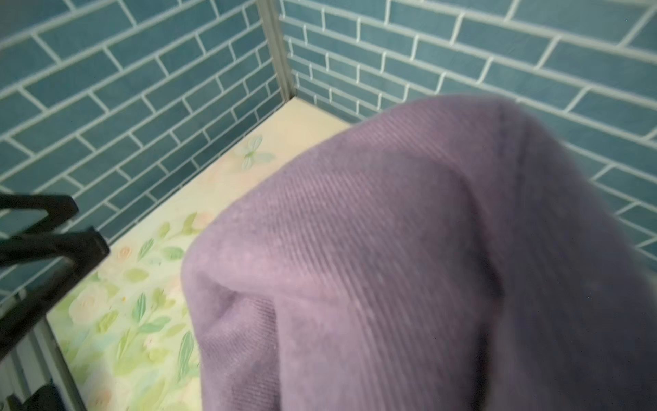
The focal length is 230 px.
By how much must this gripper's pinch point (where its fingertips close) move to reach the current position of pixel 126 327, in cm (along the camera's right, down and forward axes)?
(-36.4, 14.2, 31.4)

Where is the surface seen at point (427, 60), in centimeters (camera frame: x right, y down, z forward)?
(17.4, -25.2, 41.4)

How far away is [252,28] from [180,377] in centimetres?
66.7

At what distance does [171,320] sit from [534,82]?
0.679 m

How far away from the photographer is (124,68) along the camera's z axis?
0.409 meters

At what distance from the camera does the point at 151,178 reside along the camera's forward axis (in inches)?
21.24

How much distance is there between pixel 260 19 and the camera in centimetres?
53.9

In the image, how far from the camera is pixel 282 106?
2.326 feet

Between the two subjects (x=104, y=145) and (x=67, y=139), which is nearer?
(x=67, y=139)

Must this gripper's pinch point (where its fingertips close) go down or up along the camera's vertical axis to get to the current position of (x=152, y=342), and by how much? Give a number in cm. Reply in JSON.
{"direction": "down", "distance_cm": 15.8}

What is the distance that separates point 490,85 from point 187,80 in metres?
0.581

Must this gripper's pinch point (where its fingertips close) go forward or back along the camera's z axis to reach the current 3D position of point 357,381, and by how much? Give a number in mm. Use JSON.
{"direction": "back", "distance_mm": 44}

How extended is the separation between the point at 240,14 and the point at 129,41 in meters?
0.221

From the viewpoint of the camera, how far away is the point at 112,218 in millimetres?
522

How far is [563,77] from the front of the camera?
0.307m

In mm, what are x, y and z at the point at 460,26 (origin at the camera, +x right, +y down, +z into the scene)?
(197, -261, 349)

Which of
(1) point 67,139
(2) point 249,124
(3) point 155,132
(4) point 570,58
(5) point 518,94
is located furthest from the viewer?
(2) point 249,124

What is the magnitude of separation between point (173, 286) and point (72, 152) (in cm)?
28.8

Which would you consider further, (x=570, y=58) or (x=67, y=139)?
(x=67, y=139)

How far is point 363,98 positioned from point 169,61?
41.5 centimetres

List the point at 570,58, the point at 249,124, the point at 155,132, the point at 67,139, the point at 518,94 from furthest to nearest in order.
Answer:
1. the point at 249,124
2. the point at 155,132
3. the point at 67,139
4. the point at 518,94
5. the point at 570,58

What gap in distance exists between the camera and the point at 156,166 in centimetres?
53.4

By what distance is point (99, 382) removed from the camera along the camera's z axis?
37.0 cm

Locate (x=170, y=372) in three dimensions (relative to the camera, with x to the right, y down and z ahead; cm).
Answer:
(-25.6, 24.1, 36.9)

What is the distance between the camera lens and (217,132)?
599 millimetres

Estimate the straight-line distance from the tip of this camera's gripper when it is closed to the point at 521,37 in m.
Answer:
0.428

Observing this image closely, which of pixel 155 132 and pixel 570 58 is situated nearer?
pixel 570 58
